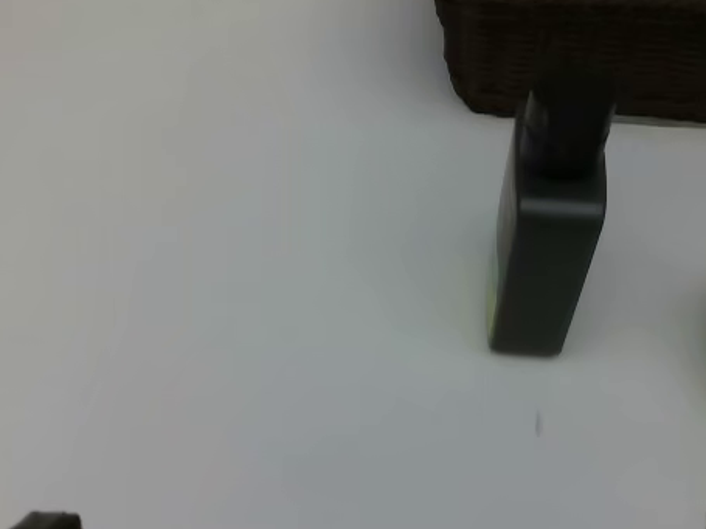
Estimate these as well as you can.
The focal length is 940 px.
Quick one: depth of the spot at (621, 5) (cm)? Maybe 44 cm.
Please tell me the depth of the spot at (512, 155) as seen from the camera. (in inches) Somewhere near 15 in.
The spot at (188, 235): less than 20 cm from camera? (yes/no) no
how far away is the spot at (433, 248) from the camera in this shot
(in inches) Depth: 18 in.
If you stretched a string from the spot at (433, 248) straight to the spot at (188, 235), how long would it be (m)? Around 0.12 m, point to point.
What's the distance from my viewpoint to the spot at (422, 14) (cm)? Depth: 58 cm.
